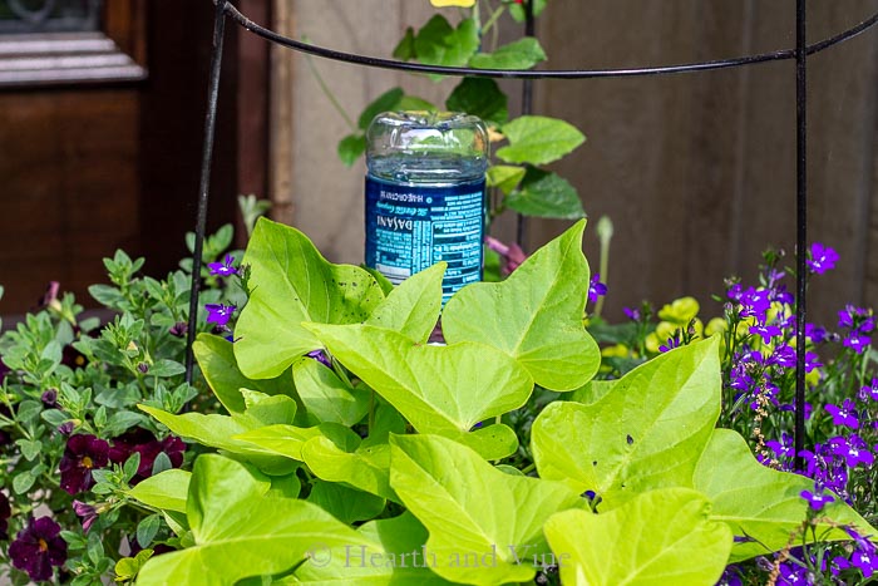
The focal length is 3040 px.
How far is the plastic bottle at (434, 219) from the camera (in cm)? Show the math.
Endpoints: (449, 112), (443, 304)
True size ≈ 10.7 cm
Size in the image = √((449 - 443)² + (304 - 112)²) = 192 px
Distance from the camera = focal length × true size / size in the image = 3040 × 10.7 / 192 = 169.4 cm
